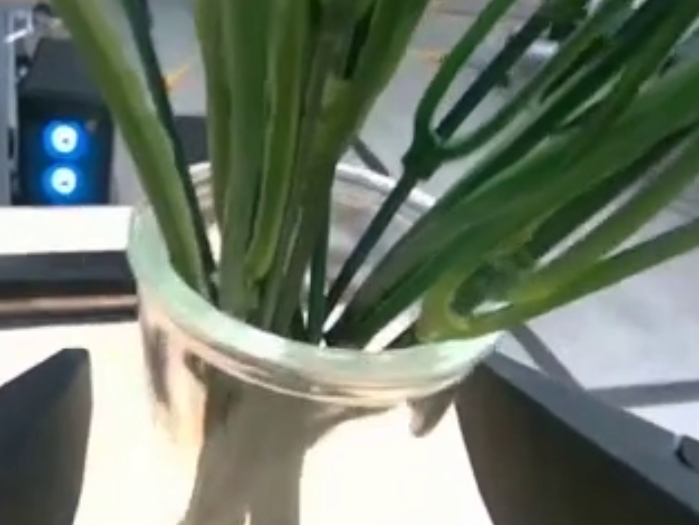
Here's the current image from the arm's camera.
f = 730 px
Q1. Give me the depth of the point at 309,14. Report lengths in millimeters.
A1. 85

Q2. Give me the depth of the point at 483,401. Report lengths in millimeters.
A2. 102

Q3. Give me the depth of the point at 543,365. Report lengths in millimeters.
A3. 2071

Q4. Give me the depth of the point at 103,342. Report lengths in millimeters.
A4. 269

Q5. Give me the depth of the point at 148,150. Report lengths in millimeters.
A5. 92

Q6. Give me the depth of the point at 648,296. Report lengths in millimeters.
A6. 2512

